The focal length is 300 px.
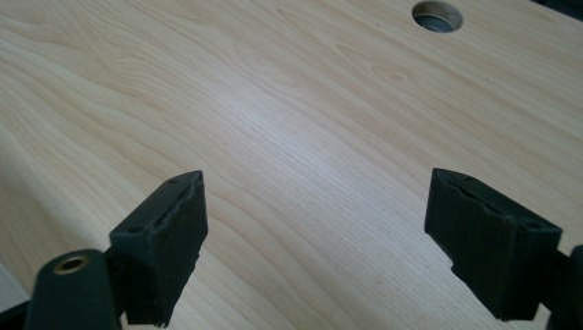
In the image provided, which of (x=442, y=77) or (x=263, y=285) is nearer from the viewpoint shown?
(x=263, y=285)

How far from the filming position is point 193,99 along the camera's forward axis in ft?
0.785

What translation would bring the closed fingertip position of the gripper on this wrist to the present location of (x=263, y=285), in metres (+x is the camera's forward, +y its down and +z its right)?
(0.063, 0.064, -0.025)

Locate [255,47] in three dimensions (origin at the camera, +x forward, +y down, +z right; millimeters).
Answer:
(268, -105, -32)

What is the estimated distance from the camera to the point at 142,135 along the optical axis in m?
0.223

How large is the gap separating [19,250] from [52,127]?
3.69 inches

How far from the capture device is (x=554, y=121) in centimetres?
23.3

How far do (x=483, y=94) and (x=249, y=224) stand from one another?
0.705 feet

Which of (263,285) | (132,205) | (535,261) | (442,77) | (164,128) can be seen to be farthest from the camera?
(442,77)

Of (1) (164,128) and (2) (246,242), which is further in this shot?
(1) (164,128)

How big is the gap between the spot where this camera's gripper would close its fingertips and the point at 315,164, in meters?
0.102

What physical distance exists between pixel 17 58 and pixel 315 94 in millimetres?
263

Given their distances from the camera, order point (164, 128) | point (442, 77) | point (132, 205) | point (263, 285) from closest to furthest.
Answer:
1. point (263, 285)
2. point (132, 205)
3. point (164, 128)
4. point (442, 77)

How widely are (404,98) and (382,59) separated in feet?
0.146

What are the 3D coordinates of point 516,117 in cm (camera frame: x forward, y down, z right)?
(23.4, -3.7, 17.8)

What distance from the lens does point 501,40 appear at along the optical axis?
0.273 m

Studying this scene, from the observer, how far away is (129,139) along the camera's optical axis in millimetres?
221

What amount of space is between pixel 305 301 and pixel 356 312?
3.0 centimetres

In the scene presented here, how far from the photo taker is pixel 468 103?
0.240 metres

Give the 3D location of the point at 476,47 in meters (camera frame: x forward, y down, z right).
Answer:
(0.270, -0.107, 0.169)

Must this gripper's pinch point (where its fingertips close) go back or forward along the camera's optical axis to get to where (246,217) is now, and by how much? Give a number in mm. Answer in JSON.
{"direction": "forward", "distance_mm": 82}

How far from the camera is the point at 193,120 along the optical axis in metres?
0.230

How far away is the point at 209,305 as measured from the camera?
0.557ft

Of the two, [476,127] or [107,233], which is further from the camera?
[476,127]

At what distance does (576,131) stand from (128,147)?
33.9cm

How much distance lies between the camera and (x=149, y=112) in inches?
9.18

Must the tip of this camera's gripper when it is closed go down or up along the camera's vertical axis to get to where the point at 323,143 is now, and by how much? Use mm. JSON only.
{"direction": "up", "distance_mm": 22}
